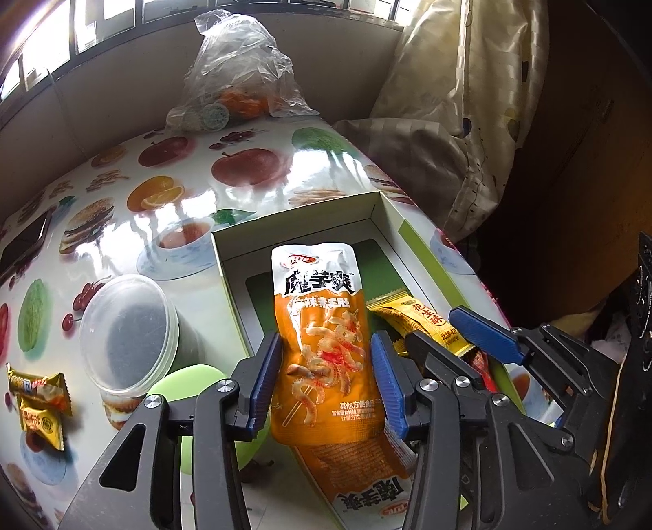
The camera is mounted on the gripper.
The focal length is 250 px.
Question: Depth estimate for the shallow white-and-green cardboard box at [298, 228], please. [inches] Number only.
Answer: 7.9

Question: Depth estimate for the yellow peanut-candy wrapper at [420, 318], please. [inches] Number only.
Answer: 6.1

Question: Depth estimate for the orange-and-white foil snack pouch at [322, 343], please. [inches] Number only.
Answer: 4.4

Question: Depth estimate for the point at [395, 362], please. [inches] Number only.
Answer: 3.6

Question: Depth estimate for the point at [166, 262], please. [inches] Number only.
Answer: 7.4

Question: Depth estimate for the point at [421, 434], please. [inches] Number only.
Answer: 2.4

